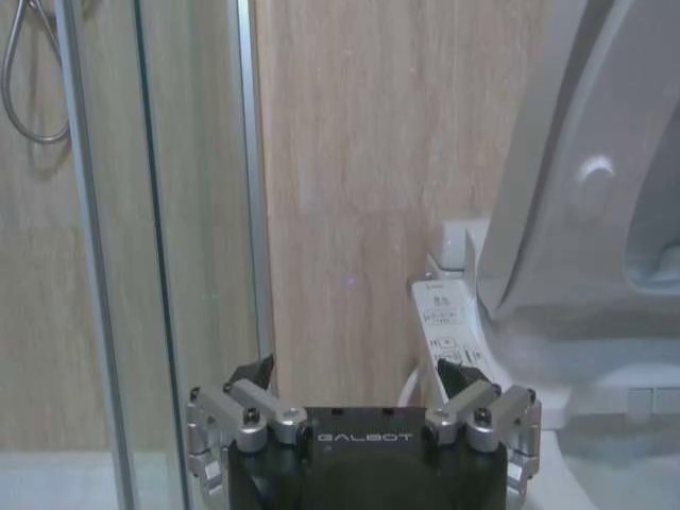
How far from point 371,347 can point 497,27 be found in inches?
23.77

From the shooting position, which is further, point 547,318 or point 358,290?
point 358,290

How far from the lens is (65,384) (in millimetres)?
867

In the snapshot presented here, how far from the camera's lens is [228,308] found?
2.400ft

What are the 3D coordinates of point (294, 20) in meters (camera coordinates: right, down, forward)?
(-0.101, -0.389, 0.747)

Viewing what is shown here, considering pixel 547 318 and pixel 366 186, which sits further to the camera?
pixel 366 186

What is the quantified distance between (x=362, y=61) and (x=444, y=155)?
0.782 feet

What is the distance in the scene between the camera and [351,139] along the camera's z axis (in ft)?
2.525

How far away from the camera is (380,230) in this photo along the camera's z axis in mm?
794

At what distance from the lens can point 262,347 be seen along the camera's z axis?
0.793 m

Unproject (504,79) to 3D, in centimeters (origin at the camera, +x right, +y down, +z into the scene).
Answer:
(35.4, -29.2, 74.0)

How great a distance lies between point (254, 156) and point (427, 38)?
423 millimetres

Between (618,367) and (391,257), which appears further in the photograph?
(391,257)

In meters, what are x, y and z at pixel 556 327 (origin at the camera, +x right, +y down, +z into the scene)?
(0.301, 0.073, 0.476)

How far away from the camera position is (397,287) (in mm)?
811

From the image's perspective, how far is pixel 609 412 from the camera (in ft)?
1.491

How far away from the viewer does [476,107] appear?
29.51 inches

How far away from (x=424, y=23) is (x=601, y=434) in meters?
0.644

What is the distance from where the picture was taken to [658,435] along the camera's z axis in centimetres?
45.8

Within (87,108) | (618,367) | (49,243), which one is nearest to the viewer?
(87,108)

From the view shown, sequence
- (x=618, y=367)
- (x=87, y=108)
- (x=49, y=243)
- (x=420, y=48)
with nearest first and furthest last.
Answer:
(x=87, y=108)
(x=618, y=367)
(x=420, y=48)
(x=49, y=243)

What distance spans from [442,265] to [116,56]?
53.6cm

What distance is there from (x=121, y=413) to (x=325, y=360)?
0.499m
